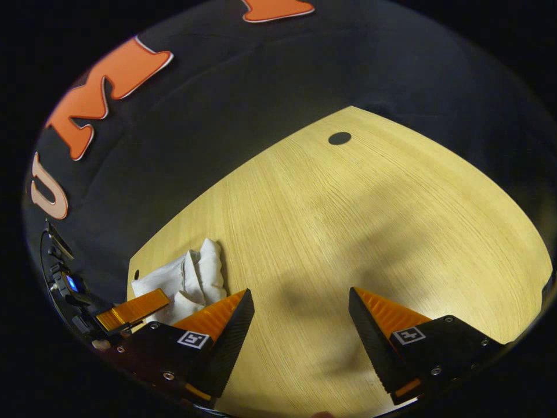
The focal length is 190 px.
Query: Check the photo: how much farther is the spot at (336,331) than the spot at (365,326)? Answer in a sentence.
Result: The offset in depth of the spot at (336,331) relative to the spot at (365,326) is 8.4 cm.
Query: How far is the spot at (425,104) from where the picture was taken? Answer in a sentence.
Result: The distance between the lens and the spot at (425,104) is 32.9 cm.
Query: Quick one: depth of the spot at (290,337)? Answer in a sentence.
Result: The distance from the camera to the spot at (290,337) is 19.2 cm.
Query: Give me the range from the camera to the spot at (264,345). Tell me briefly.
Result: The camera depth at the spot at (264,345) is 19.9 cm.
